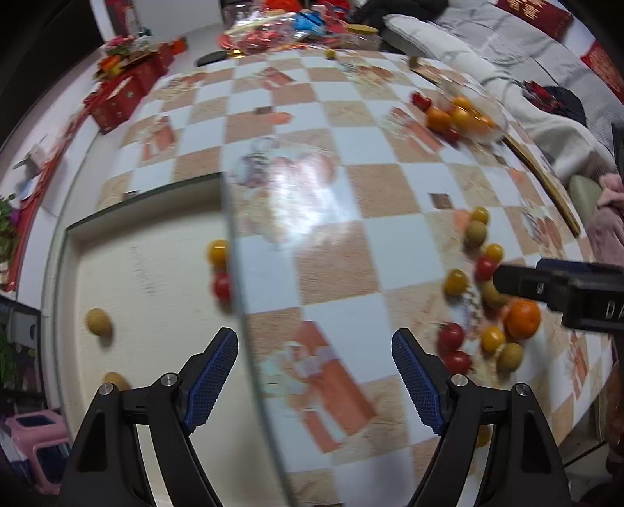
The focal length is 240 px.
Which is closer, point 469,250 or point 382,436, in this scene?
point 382,436

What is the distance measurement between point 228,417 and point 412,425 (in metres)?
0.142

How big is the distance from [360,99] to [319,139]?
0.117 m

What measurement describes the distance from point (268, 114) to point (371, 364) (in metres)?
0.306

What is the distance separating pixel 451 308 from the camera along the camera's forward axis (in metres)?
0.181

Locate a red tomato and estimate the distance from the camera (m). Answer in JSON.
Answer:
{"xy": [222, 285], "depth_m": 0.165}

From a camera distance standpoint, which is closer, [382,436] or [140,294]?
[382,436]

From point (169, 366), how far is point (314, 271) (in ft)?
0.466

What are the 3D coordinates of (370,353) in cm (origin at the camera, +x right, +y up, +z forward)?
(4.2, -6.5, 16.9)

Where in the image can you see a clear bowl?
(488, 117)

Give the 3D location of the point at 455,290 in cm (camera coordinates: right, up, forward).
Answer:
(11.6, -2.0, 17.4)

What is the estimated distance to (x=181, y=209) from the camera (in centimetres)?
20.4

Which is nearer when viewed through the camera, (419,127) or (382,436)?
(382,436)

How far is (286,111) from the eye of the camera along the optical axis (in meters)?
0.266

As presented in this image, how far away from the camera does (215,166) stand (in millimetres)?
232

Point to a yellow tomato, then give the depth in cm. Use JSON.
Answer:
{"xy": [217, 252], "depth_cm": 17.5}

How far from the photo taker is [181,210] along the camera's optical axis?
204 mm

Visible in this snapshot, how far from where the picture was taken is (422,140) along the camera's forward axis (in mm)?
252

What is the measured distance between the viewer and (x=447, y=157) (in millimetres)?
244

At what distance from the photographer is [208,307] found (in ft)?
0.573
